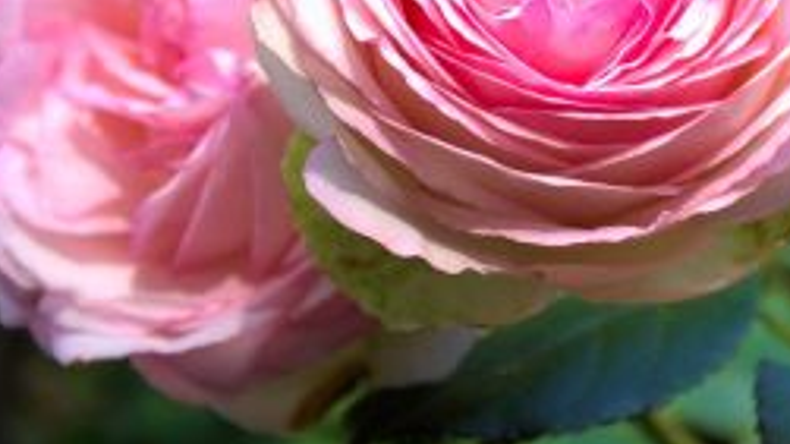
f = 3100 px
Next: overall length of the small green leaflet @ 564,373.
roughly 6.0 cm
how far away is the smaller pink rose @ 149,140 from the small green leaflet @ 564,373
roughly 6.8 cm
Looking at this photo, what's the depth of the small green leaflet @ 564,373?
roughly 44.6 cm
